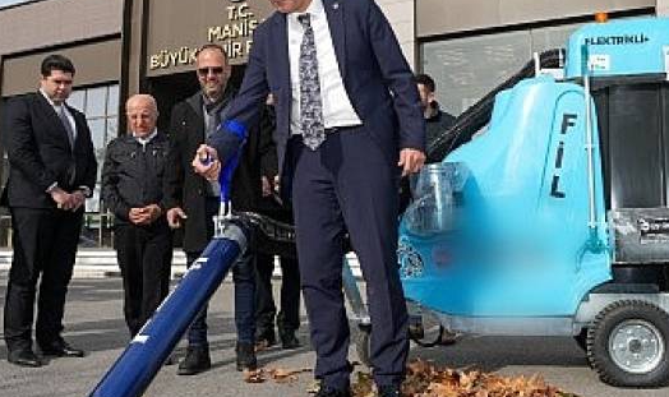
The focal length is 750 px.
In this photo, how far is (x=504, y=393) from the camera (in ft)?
11.4

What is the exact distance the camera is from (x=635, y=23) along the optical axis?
4099mm

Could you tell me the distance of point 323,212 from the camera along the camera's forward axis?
3238mm

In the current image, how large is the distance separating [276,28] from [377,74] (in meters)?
0.52

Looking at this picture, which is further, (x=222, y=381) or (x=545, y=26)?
(x=545, y=26)

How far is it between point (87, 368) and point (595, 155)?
3298mm

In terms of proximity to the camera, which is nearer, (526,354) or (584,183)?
(584,183)

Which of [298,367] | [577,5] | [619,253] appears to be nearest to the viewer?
[619,253]

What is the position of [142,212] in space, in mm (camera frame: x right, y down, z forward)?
(-1228, 88, 4853)

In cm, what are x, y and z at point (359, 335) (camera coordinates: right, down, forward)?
(17, 91, 500)

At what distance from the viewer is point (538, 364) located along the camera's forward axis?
4642mm

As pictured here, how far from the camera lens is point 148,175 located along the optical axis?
4.99 metres

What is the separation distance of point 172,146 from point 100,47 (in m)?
25.1

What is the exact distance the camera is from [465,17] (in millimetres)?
20747

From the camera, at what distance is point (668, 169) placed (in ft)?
13.0

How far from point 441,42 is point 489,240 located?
59.0 ft

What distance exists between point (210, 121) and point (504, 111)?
6.33 feet

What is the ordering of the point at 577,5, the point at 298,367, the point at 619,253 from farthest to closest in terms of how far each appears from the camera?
the point at 577,5 → the point at 298,367 → the point at 619,253

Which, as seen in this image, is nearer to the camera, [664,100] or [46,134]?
[664,100]

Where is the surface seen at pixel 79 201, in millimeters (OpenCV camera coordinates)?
(-1737, 15, 5192)

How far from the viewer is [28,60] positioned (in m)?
30.7

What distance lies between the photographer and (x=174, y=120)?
5.14 meters

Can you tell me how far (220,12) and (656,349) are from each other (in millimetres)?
23106
